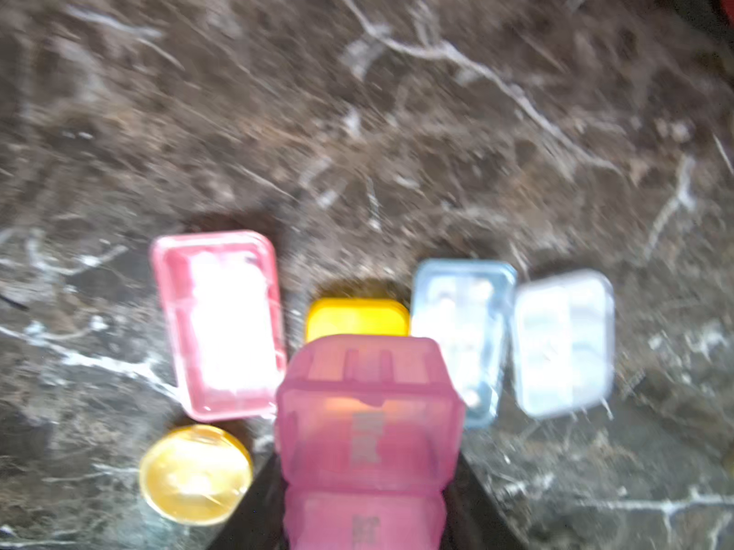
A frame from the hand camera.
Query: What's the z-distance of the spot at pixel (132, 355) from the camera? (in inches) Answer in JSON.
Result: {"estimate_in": 8.2}
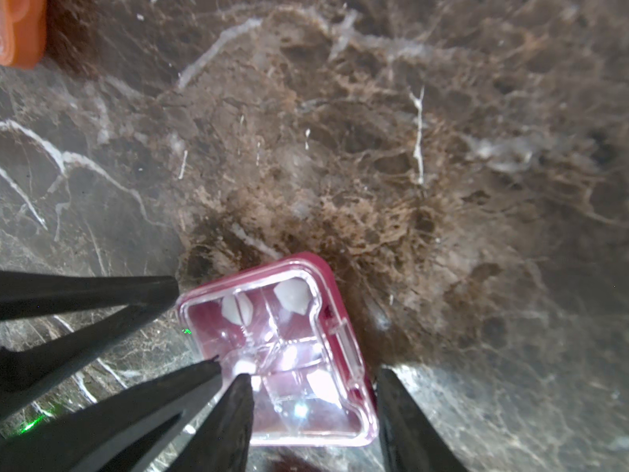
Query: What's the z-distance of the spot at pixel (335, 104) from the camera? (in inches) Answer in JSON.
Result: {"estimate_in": 3.4}
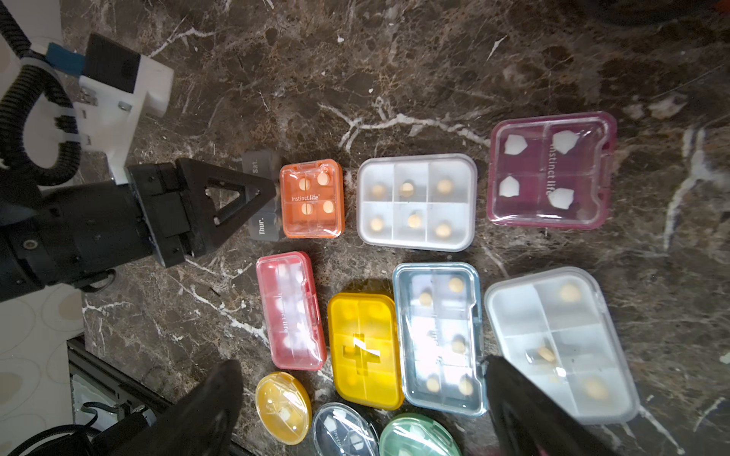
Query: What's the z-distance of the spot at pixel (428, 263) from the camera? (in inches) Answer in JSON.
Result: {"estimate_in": 8.2}
